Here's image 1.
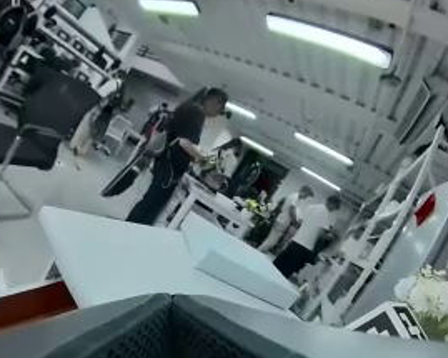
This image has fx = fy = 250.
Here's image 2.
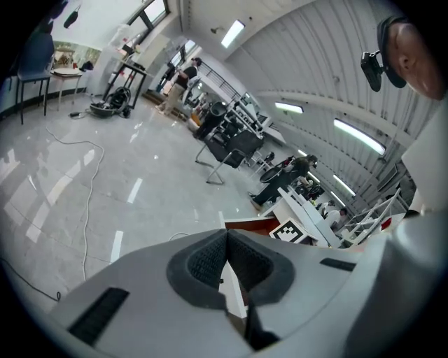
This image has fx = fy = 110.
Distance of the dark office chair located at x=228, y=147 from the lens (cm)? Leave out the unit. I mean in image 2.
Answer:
179
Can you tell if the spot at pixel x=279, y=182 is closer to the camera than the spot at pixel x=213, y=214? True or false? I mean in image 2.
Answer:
false
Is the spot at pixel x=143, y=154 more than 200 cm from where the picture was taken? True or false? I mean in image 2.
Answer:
false
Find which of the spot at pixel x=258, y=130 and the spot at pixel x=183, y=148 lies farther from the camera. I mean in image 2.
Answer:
spot at pixel x=258, y=130
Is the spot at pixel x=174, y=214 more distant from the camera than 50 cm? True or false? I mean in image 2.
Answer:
true
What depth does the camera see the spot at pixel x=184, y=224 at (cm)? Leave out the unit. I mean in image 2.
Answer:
82
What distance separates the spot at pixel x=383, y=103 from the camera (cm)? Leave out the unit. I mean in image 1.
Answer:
321
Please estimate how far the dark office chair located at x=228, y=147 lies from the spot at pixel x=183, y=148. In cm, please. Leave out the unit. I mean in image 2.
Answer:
82
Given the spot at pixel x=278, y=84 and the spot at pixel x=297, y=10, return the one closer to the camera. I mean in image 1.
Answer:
spot at pixel x=297, y=10
